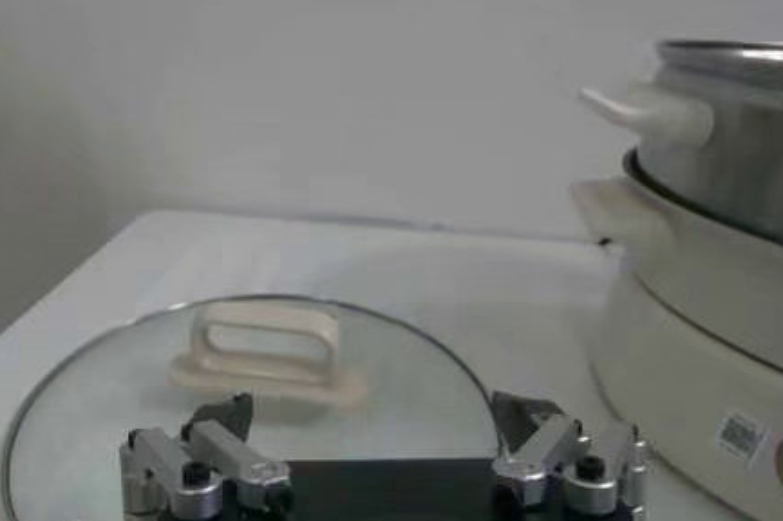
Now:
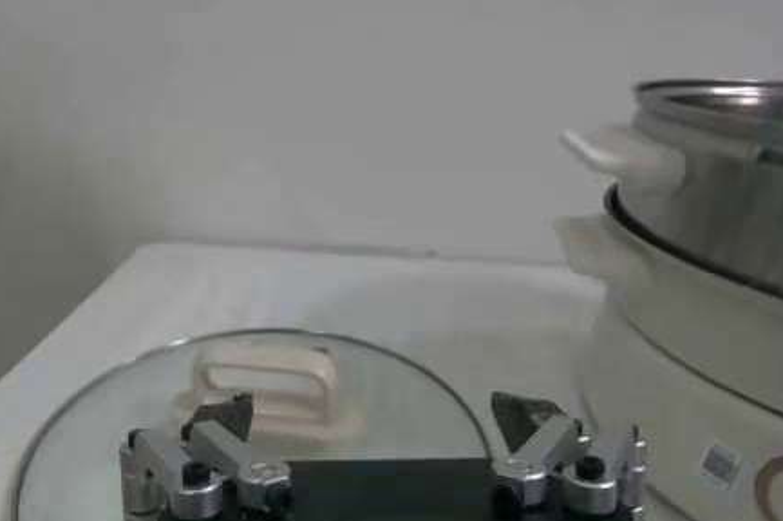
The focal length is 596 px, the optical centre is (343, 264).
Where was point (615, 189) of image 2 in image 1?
[635, 151]
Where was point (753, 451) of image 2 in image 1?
[775, 420]
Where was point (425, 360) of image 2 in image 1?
[431, 329]
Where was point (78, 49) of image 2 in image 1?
[79, 7]
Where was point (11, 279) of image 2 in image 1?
[10, 245]
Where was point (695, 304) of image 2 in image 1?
[719, 266]
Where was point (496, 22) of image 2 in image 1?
out of view
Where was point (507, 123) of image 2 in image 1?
[519, 91]
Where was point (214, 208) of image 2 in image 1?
[217, 175]
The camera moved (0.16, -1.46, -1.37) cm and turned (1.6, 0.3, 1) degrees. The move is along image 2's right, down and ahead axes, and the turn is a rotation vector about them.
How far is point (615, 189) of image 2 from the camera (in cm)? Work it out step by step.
In image 1: (635, 151)
Lens distortion: small
Without the rotation = (635, 151) rotated by (-1.6, -0.3, -1) degrees = (628, 163)
Shift in y = 163 − 189 = -26 px
Pixels from centre = 163 − 264 = -101 px
Depth = (focal length × move down − pixels from centre × move ahead) / shift = (596 × (-1.46) − (-101) × (-1.37)) / (-26) = (-870.16 − 138.37) / (-26) = -1008.53 / (-26) = 38.8 cm
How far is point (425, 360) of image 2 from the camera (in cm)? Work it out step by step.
In image 1: (431, 329)
Lens distortion: small
Without the rotation = (431, 329) rotated by (-1.6, -0.3, -1) degrees = (429, 344)
Shift in y = 344 − 360 = -16 px
Pixels from centre = 344 − 264 = 80 px
Depth = (focal length × move down − pixels from centre × move ahead) / shift = (596 × (-1.46) − 80 × (-1.37)) / (-16) = (-870.16 − (-109.6)) / (-16) = -760.56 / (-16) = 47.5 cm
